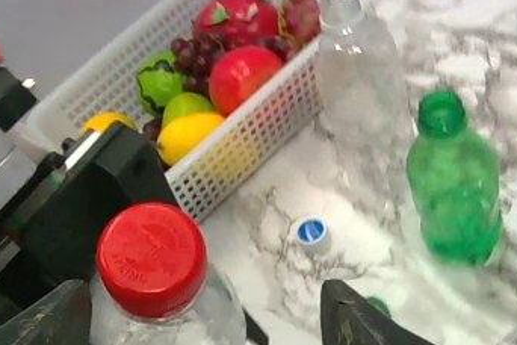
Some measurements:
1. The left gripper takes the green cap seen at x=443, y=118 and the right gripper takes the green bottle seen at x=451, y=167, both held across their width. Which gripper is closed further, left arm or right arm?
left arm
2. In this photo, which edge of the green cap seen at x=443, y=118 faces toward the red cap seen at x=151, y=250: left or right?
left
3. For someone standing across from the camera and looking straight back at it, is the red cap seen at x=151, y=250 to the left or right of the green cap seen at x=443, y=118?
right
